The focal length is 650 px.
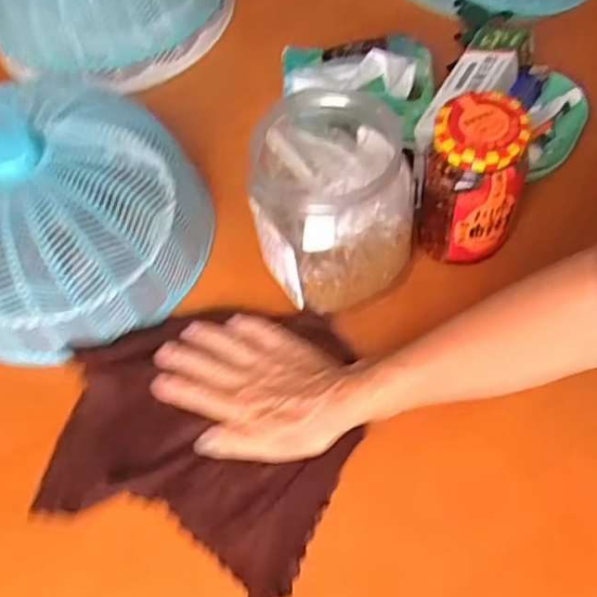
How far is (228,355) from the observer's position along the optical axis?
49.8cm

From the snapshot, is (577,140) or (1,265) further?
(577,140)

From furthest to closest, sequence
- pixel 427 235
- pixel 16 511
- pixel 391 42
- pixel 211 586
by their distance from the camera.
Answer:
pixel 391 42, pixel 427 235, pixel 16 511, pixel 211 586

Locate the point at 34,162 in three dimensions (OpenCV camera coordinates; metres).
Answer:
(-0.187, -0.092, 0.507)

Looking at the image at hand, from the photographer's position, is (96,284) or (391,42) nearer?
(96,284)

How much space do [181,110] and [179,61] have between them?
0.056m

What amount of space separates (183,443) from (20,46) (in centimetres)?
43.0

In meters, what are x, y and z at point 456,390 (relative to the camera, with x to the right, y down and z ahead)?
(0.102, 0.060, 0.407)

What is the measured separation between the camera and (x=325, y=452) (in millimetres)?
444

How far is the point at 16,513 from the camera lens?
463 mm

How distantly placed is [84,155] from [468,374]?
0.319 m

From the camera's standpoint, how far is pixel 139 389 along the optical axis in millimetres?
497

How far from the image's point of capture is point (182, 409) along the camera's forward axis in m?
0.483

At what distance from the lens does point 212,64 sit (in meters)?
0.689

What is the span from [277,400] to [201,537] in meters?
0.108

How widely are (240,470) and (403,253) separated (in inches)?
7.95

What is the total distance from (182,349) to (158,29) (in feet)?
1.078

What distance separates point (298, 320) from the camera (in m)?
0.512

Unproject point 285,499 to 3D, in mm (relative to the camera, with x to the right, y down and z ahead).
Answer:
(-9, 141, 440)

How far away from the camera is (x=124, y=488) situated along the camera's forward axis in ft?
1.510

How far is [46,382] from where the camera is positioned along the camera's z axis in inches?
19.93

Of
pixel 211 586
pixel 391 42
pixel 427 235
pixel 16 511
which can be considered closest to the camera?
pixel 211 586
